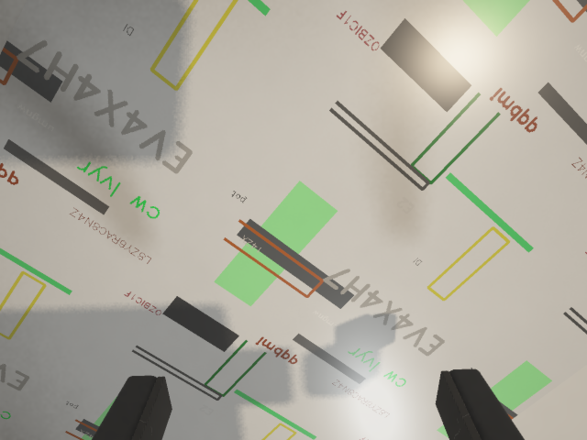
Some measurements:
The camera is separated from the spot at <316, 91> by 4 in.
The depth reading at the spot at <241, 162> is 4 in.
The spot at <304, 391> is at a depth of 6 in.
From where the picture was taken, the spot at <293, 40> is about 4 in away.
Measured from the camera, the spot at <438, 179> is 5 in away.
